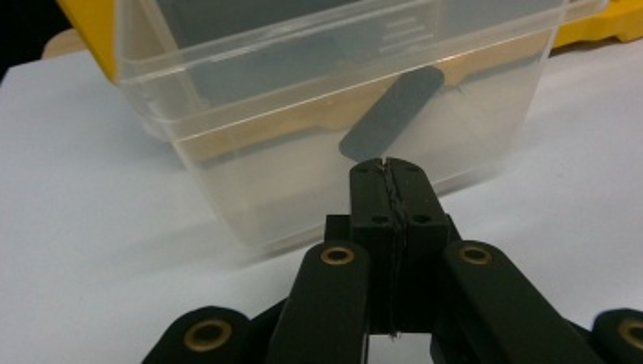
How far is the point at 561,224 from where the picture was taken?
155 millimetres

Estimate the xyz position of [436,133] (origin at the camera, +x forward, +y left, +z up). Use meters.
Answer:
(0.142, -0.042, 0.018)

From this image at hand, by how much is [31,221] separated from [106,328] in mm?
78

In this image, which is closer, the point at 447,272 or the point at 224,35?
the point at 447,272

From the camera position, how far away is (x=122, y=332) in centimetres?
14.9

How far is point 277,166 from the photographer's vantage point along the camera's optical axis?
0.416ft

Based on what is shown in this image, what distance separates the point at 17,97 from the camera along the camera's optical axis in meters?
0.270

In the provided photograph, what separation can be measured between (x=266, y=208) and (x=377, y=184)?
0.058m

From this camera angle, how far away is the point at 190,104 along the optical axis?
0.087 meters

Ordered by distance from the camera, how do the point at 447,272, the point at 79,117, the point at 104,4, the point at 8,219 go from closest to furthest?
1. the point at 447,272
2. the point at 104,4
3. the point at 8,219
4. the point at 79,117

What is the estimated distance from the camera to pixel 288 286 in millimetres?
153

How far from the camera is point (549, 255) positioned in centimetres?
14.7

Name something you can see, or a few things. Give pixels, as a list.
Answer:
- clear plastic drawer (361, 99)

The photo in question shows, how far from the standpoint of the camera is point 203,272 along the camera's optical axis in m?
0.161

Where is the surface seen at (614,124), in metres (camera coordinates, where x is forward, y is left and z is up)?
(0.186, -0.146, 0.029)

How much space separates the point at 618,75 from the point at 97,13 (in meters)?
0.253

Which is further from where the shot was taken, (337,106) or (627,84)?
(627,84)

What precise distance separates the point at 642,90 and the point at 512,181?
0.340ft
